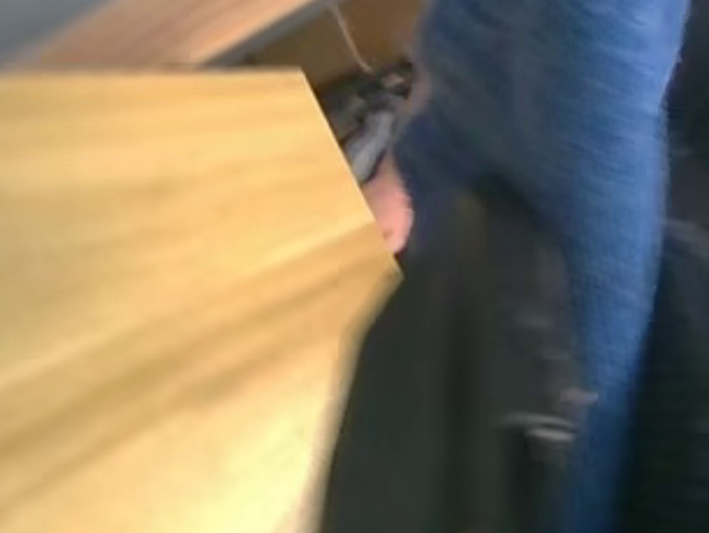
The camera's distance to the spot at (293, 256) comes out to 48 cm.
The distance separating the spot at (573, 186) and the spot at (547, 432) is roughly 2 cm.
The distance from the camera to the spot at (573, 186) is 7 cm.
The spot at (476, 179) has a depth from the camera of 8 cm.
